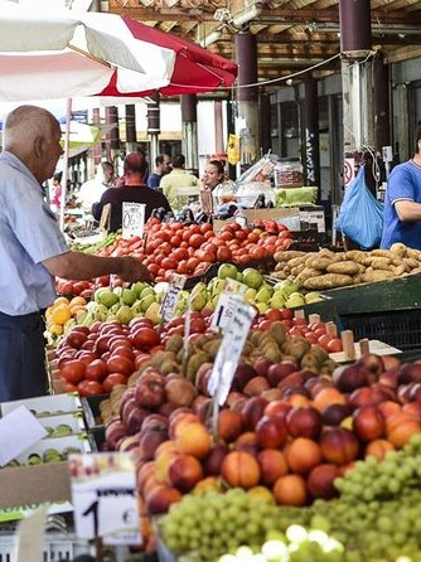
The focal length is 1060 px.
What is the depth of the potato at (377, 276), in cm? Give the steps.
Endpoints: (361, 276), (393, 276)
Physical size: about 19.5 cm
Size in the image = 393 - 361 = 32 px
Depth = focal length * physical size / size in the image = 1060 * 19.5 / 32 = 645.9 cm
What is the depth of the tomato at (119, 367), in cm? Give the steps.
Endpoints: (106, 365), (133, 365)
Physical size: about 11.3 cm
Size in the image = 133 - 106 = 27 px
Depth = focal length * physical size / size in the image = 1060 * 11.3 / 27 = 443.6 cm
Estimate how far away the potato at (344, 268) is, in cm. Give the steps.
Endpoints: (327, 266), (361, 270)
Physical size: about 21.3 cm
Size in the image = sqrt((361 - 327)^2 + (270 - 266)^2) = 34 px
Depth = focal length * physical size / size in the image = 1060 * 21.3 / 34 = 664.1 cm
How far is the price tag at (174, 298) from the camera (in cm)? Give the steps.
Endpoints: (179, 274), (162, 323)
Physical size: about 22.9 cm
Size in the image = sqrt((179 - 162)^2 + (323 - 274)^2) = 52 px
Depth = focal length * physical size / size in the image = 1060 * 22.9 / 52 = 466.8 cm
